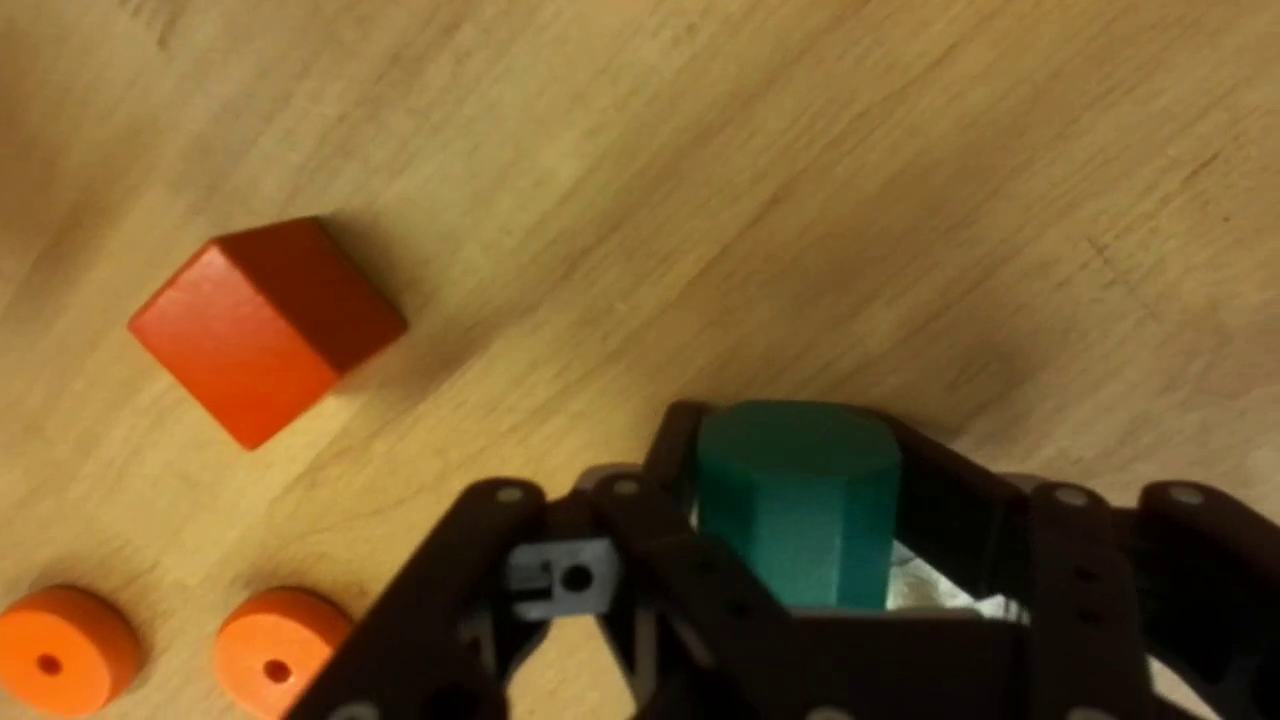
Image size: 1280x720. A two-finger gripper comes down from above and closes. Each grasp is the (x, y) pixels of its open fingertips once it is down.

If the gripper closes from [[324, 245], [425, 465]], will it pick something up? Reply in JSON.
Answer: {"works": false, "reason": "finger_hits_object"}

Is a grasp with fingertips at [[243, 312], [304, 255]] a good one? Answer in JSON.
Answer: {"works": false, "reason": "too_narrow"}

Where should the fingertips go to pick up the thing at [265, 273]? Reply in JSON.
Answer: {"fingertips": [[228, 219], [385, 398]]}

